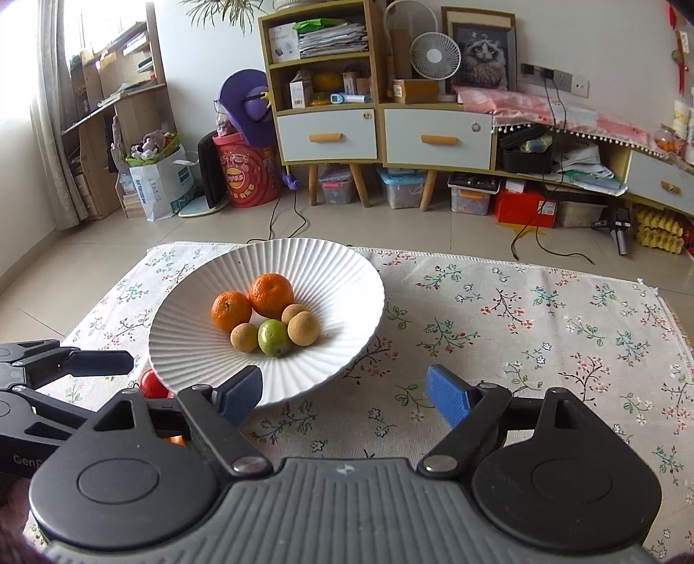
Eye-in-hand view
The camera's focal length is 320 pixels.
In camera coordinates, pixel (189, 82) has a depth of 1218 millimeters.
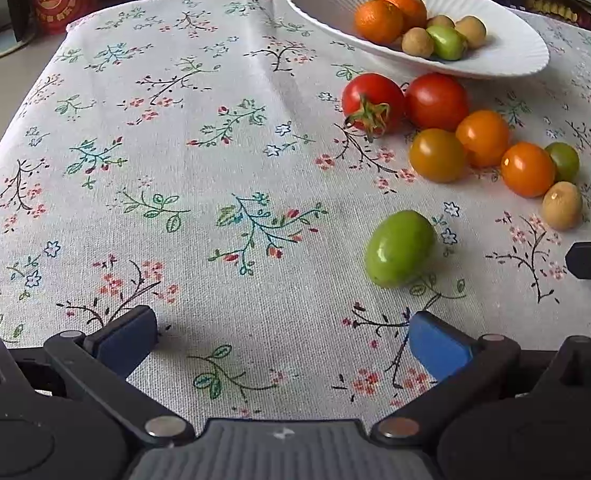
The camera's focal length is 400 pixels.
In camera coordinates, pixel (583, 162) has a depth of 224 millimeters.
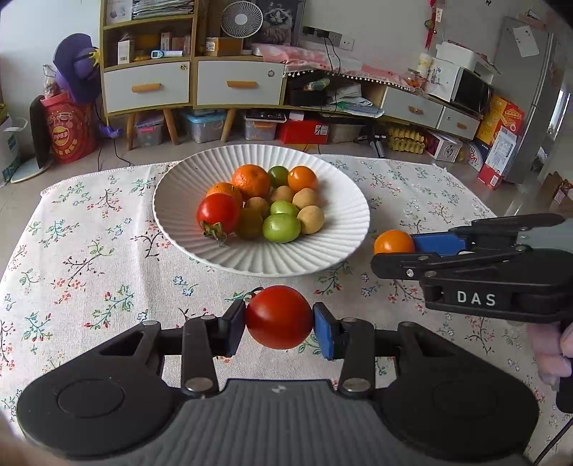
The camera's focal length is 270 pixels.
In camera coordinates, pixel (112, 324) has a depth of 175 millimeters.
